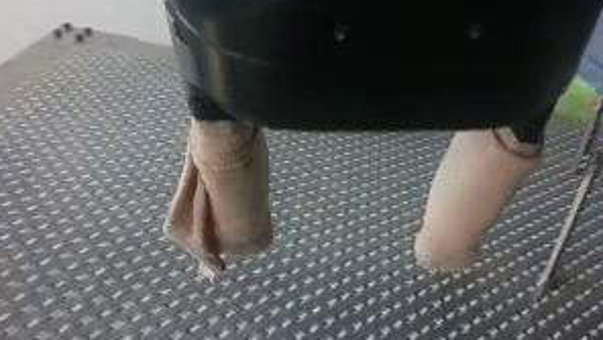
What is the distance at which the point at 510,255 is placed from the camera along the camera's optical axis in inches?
21.15

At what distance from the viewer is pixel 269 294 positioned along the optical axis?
1.517 feet

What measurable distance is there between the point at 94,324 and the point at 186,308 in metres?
0.062

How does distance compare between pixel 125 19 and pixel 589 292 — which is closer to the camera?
pixel 589 292

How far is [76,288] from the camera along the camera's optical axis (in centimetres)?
44.0

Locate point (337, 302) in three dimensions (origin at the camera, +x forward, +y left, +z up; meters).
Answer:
(0.461, -0.027, -0.099)

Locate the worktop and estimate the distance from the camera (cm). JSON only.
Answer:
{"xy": [31, 231], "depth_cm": 48.5}

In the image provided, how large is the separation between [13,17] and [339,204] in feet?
3.274

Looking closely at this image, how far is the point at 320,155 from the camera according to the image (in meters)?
0.647

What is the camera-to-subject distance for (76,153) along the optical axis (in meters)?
0.589

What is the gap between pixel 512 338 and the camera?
0.449 meters

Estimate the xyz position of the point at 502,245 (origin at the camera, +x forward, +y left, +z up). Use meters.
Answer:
(0.550, -0.180, -0.068)

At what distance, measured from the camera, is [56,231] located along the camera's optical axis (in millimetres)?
489

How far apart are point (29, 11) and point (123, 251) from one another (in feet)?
3.186

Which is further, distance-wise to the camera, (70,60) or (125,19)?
(125,19)

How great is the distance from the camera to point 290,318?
0.444m

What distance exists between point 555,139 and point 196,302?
52.3cm

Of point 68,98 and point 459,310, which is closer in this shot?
point 459,310
